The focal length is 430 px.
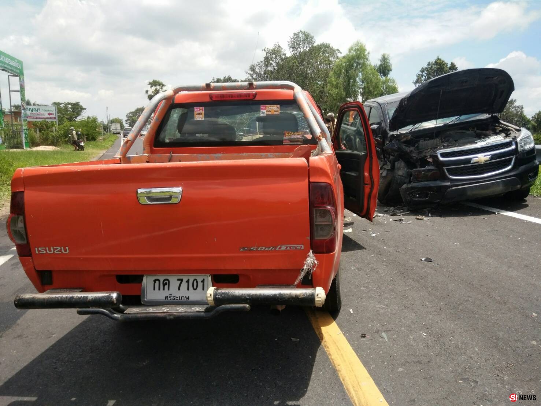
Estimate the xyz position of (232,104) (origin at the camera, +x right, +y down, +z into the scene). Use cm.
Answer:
(-39, -101, 443)

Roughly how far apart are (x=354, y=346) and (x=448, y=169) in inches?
186

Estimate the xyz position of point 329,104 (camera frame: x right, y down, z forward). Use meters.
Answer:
(7.03, -11.76, 51.72)

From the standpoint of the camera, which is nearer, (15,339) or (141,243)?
(141,243)

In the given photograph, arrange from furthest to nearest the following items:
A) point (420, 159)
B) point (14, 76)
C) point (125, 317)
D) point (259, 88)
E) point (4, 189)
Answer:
point (14, 76) → point (4, 189) → point (420, 159) → point (259, 88) → point (125, 317)

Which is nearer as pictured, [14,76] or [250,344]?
[250,344]

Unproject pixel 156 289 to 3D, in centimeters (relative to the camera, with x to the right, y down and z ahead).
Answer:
(-73, 55, 275)

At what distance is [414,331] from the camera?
3281 mm

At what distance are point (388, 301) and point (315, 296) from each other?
1.70 meters

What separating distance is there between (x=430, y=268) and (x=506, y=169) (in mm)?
3426

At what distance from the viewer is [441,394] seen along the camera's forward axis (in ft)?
8.26

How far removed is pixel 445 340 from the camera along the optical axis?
10.3 feet

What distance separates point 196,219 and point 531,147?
22.2ft

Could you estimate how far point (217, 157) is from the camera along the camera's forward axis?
4320 mm

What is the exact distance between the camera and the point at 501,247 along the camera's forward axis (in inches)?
206

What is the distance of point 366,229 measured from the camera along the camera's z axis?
6.56m

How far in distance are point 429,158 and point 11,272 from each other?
6.18 meters

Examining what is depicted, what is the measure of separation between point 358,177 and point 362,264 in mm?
996

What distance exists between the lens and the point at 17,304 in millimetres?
2605

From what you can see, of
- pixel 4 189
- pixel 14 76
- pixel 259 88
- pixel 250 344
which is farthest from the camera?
pixel 14 76

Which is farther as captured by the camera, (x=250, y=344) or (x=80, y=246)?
(x=250, y=344)

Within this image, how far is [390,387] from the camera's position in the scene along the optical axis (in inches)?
102

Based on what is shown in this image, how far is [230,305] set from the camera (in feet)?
8.05
